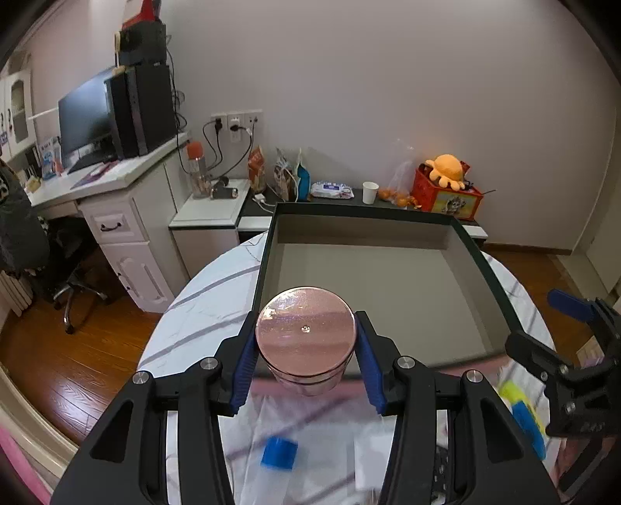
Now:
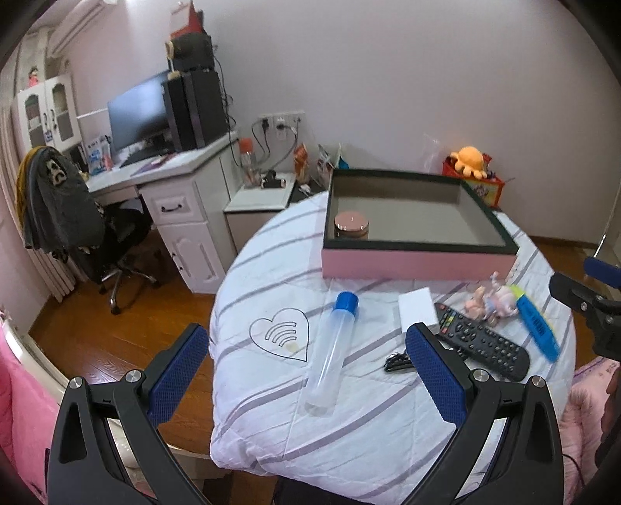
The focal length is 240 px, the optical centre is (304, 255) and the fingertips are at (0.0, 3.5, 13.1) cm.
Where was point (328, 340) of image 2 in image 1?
[255, 498]
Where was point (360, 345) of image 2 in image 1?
[300, 498]
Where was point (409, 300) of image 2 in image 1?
[368, 446]
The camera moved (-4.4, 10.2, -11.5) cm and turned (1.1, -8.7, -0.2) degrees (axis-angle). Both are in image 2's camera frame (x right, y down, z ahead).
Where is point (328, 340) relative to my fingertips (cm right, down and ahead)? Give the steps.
In image 1: (255, 498)
Lens distortion: too large to triangulate
Depth by eye ≈ 23.2 cm
Right of the camera ≈ 2.4 cm
Down from the camera ≈ 8.6 cm
From the fingertips = (right, down, depth) − fingertips = (2.4, 8.6, 23.2) − (0.0, 3.5, 13.1) = (2.4, 5.1, 10.1) cm
Between the fingers? no
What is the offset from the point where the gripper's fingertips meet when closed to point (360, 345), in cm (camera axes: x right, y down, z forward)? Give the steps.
In image 1: (300, 498)
Lens distortion: too large to triangulate
Depth by eye ≈ 22.6 cm
Right of the camera ≈ 5.7 cm
Down from the camera ≈ 9.0 cm
From the fingertips = (right, down, depth) − fingertips = (5.7, 9.0, 22.6) − (0.0, 3.5, 13.1) = (5.7, 5.5, 9.5) cm
Between the fingers? no
